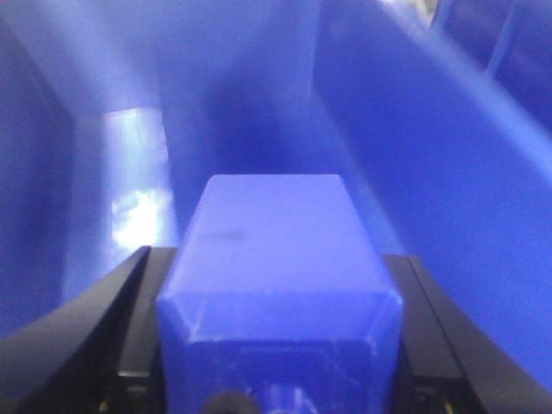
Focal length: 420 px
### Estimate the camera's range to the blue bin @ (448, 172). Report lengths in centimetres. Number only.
29.7

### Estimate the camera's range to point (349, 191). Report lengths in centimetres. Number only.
42.9

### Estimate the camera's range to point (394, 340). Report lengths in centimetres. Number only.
7.6

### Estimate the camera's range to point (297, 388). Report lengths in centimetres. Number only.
7.2

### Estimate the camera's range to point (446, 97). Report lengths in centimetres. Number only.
28.6

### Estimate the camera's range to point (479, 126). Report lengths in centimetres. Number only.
26.0

